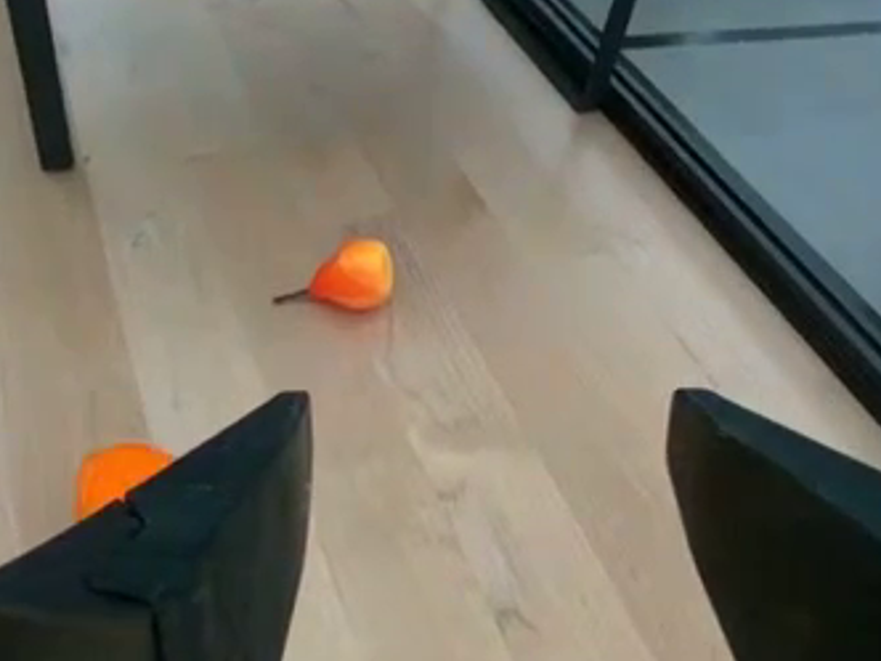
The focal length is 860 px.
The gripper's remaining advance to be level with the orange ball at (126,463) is 13.8cm.
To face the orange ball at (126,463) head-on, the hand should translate 10.0cm to the left and 9.5cm down.
